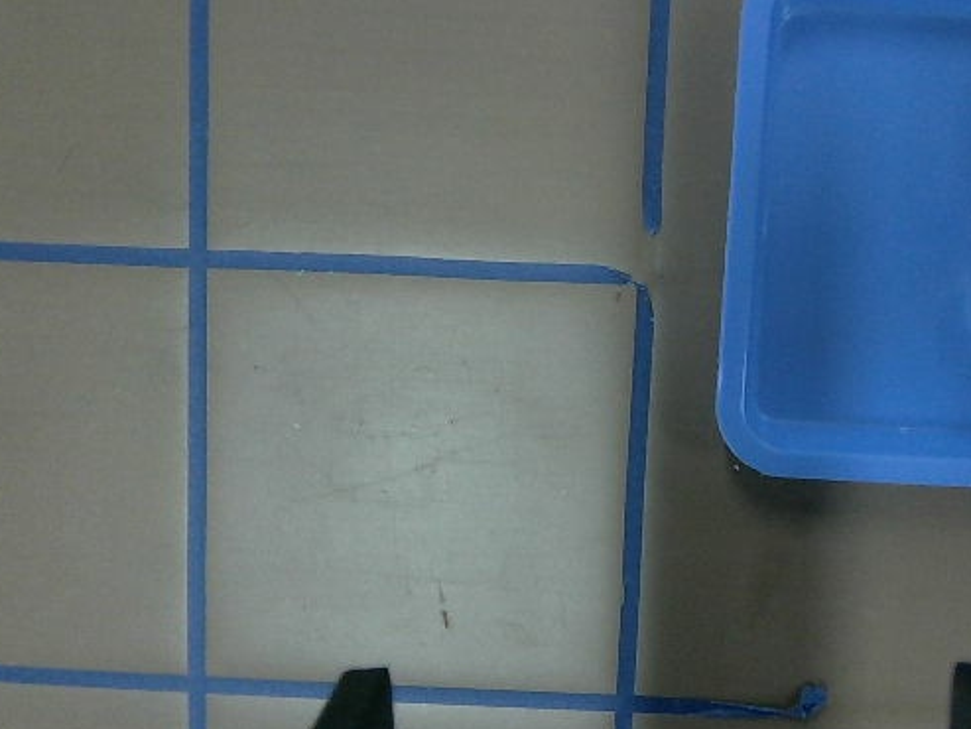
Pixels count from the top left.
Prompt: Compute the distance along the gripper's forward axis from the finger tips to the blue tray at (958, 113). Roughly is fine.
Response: 332 mm

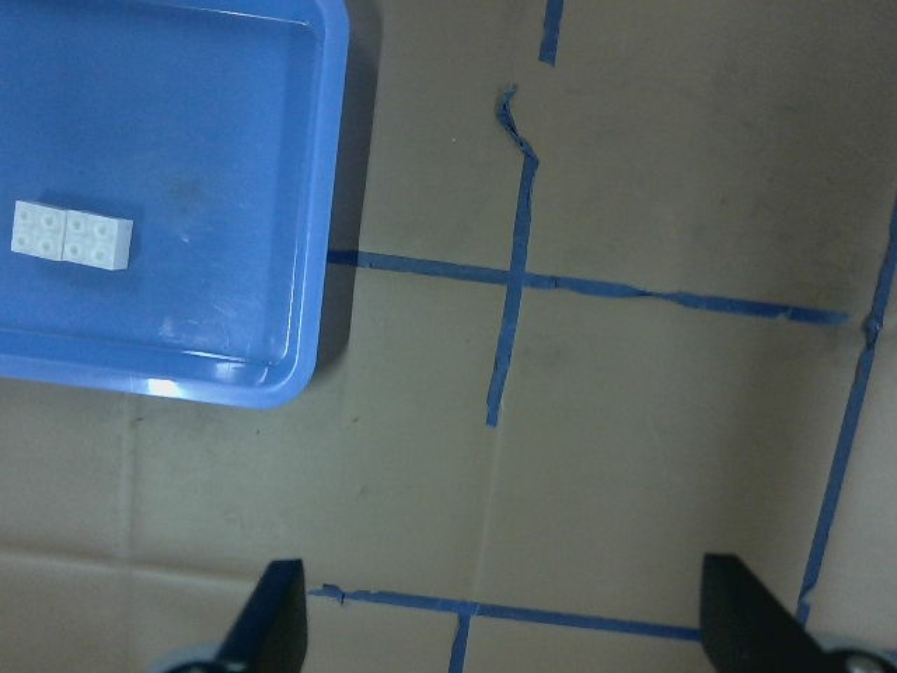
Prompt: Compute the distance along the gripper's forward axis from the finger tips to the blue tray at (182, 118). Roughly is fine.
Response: 265 mm

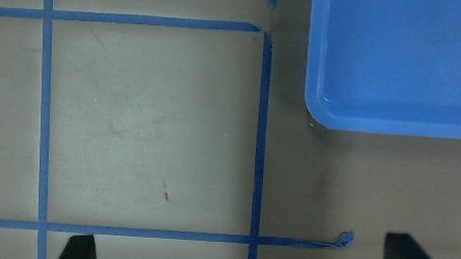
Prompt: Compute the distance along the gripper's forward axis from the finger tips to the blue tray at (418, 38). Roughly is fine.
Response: 351 mm

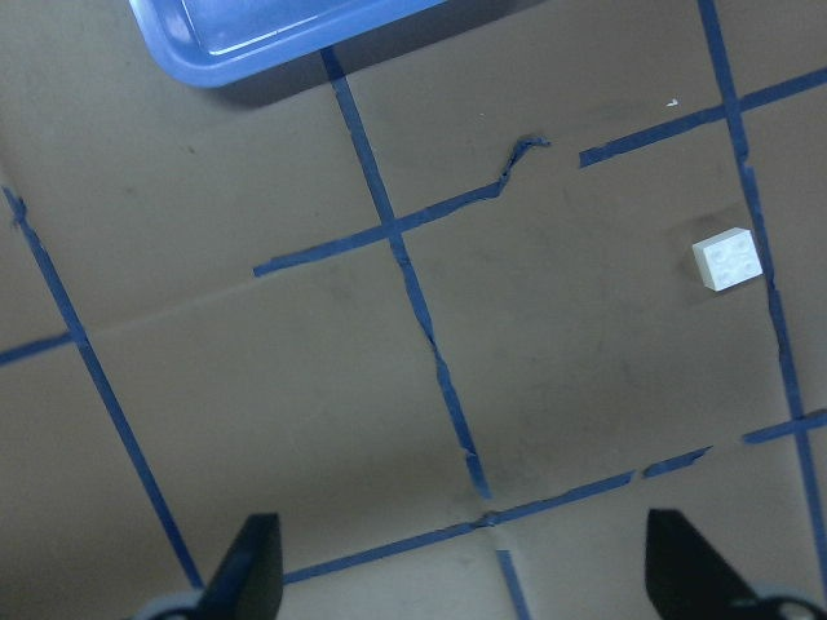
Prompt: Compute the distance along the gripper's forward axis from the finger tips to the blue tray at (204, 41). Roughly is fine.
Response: 250 mm

